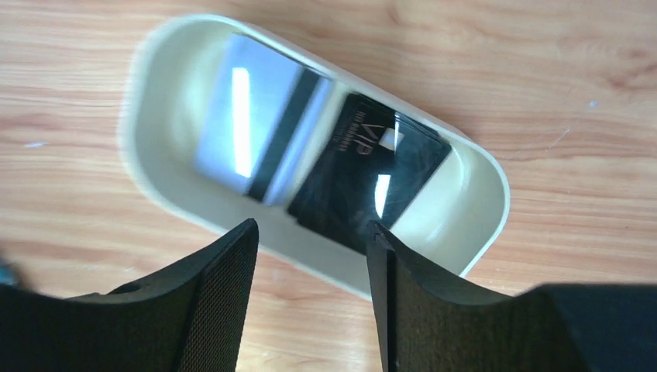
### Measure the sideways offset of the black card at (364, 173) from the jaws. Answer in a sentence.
It's 0.029 meters to the right.

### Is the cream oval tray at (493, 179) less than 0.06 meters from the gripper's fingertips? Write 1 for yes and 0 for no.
0

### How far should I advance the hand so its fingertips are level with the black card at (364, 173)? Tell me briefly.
Roughly 0.049 meters.

